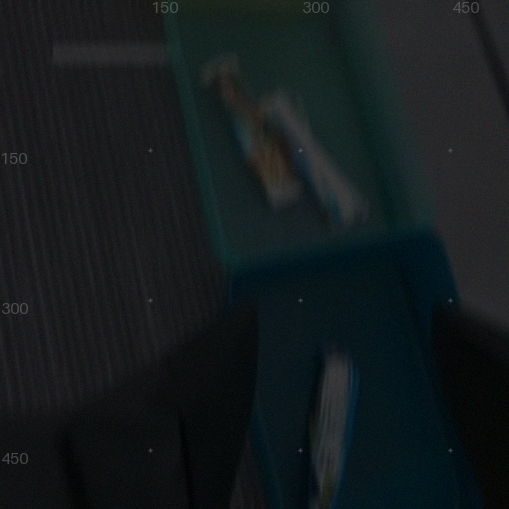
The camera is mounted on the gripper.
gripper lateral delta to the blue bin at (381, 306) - Right 0.061 m
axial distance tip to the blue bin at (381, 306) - 0.281 m
